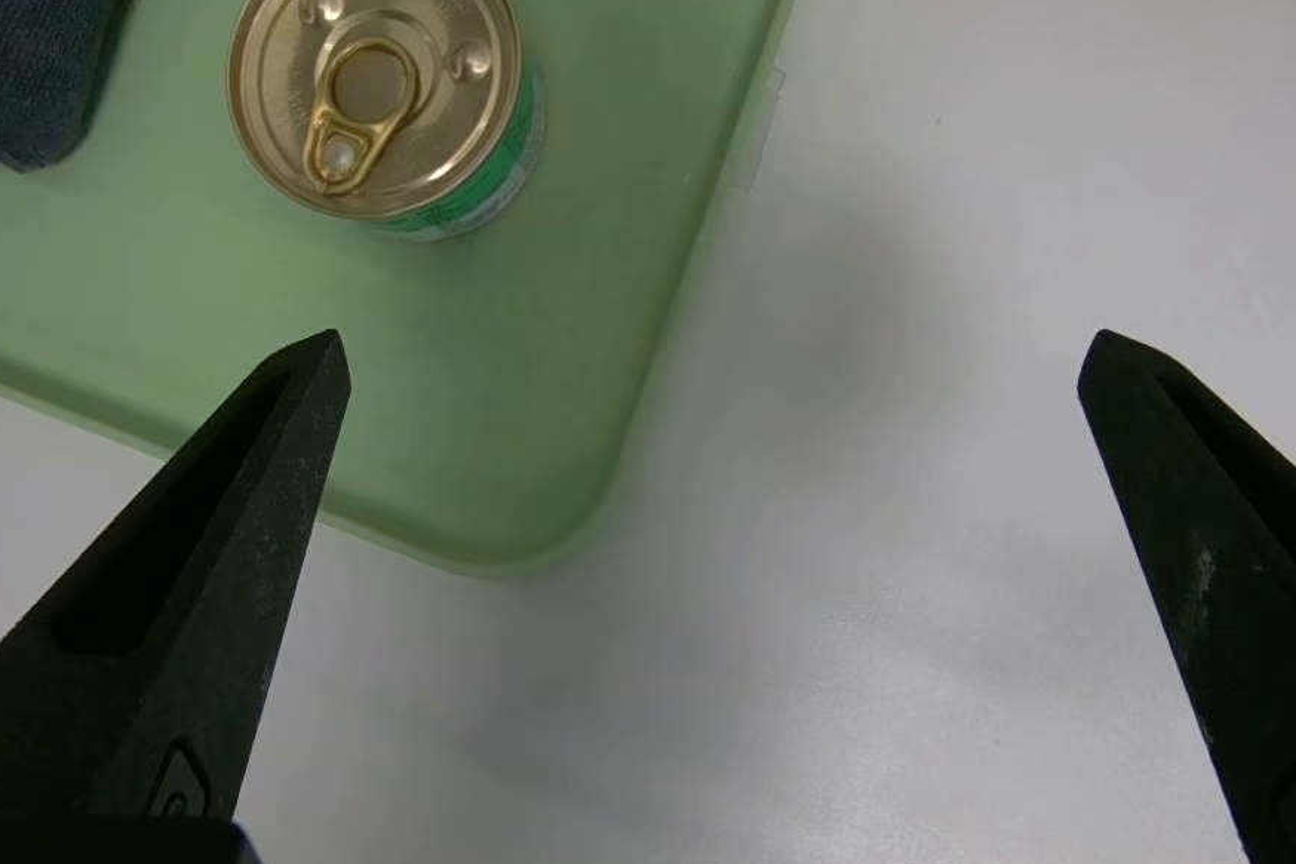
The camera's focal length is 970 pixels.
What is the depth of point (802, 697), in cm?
22.6
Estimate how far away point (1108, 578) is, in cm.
22.0
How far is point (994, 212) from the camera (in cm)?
22.6
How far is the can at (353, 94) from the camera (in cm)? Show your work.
True size ≈ 6.4 cm
Endpoints: (240, 136), (519, 35)
Size in pixels = √((519 - 240)² + (136 - 35)²) = 297 px
Distance = focal length · true size / size in pixels = 970 · 6.4 / 297 = 20.9 cm
